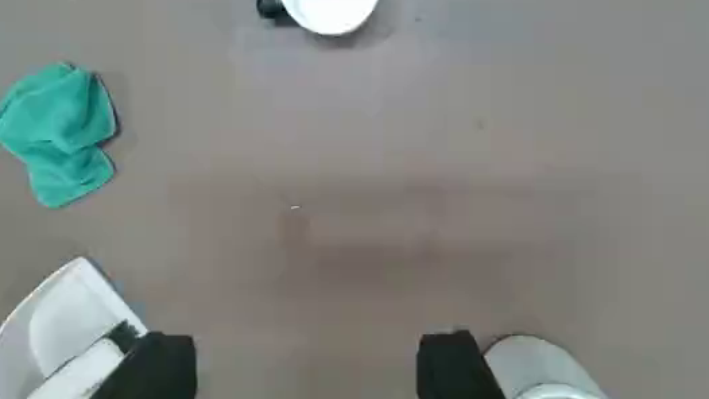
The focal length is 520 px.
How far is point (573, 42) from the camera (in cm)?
57.1
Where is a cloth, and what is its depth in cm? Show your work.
Location: (53, 117)
Edges: (25, 78), (98, 187)
Apparent size = sqrt((98 - 25)^2 + (187 - 78)^2) = 131 px
Real size: about 14.3 cm
Distance = focal length * real size / apparent size = 520 * 14.3 / 131 = 56.8 cm
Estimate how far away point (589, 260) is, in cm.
61.5
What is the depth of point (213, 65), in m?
0.59
